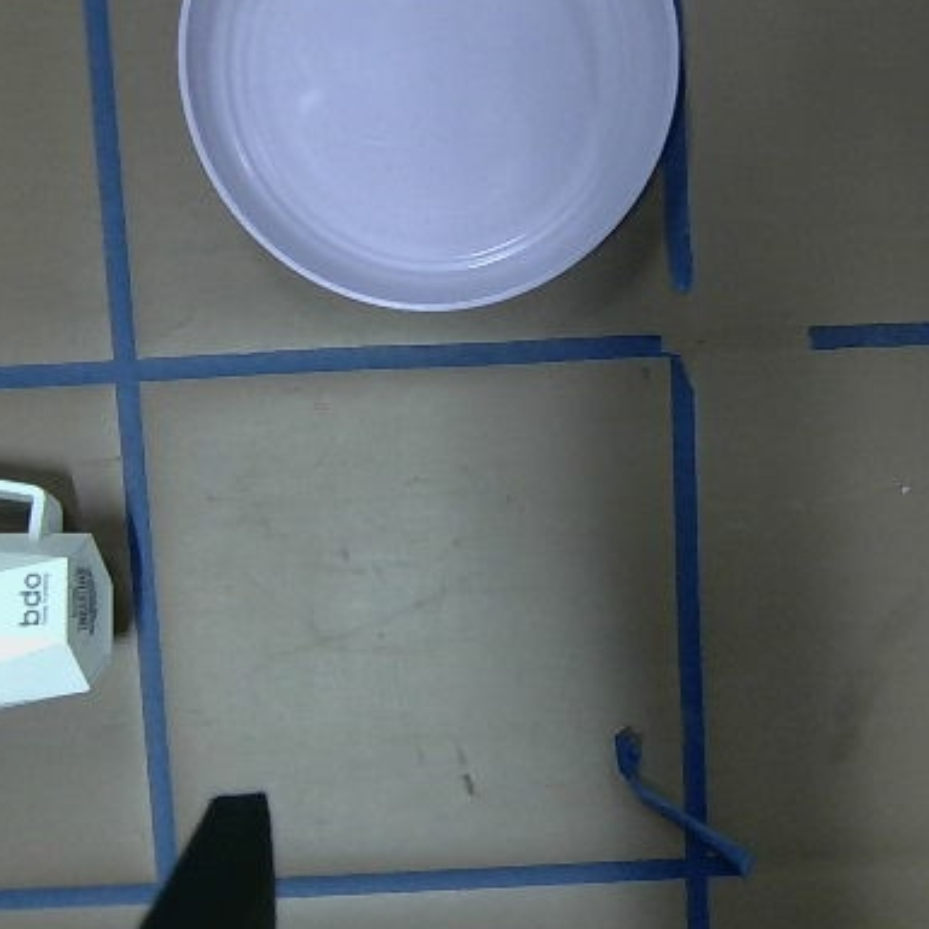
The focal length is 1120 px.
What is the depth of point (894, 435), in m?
0.489
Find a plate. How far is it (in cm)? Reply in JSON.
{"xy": [425, 34], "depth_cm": 46.4}
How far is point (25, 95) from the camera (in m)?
0.469
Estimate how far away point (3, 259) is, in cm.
47.6
